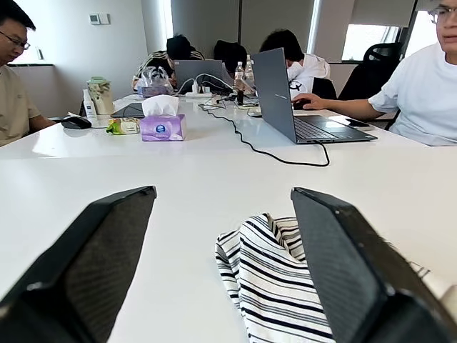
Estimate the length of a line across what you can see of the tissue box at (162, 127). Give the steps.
Real size ≈ 6.9 cm
Edge pixels: (162, 116), (163, 141)
Size in the image = √((163 - 162)² + (141 - 116)²) = 25 px
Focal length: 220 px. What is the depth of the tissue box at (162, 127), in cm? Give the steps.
Depth = focal length · real size / size in the image = 220 · 6.9 / 25 = 60.7 cm
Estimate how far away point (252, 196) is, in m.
0.374
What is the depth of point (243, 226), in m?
0.231
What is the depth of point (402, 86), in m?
0.870
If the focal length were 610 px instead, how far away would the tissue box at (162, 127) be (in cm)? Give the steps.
Depth = focal length · real size / size in the image = 610 · 6.9 / 25 = 168.4 cm
